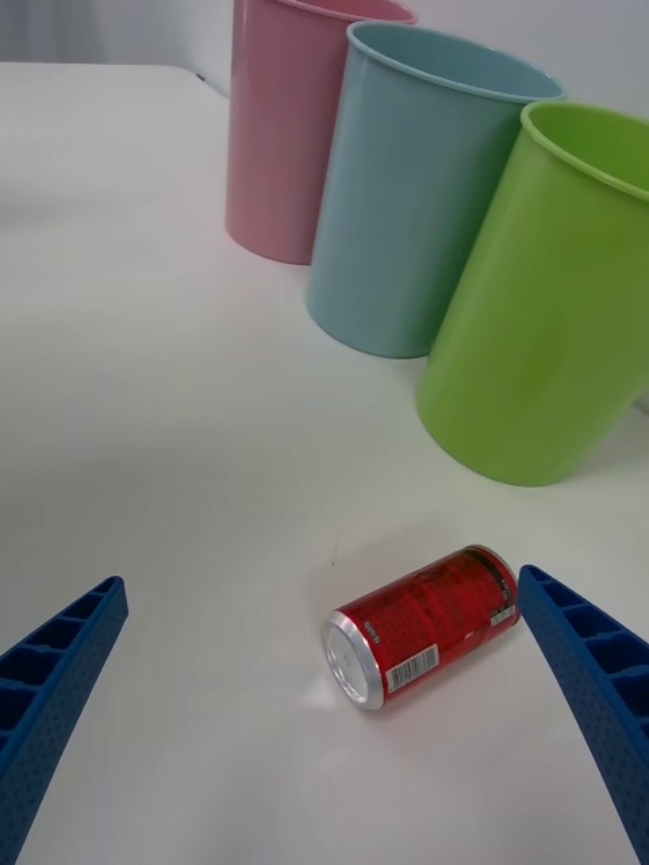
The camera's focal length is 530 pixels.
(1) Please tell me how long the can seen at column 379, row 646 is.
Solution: I'd put the can seen at column 379, row 646 at 11.4 cm.
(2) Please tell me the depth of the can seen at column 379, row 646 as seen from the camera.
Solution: About 25.7 cm.
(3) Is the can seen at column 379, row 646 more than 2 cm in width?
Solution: Yes
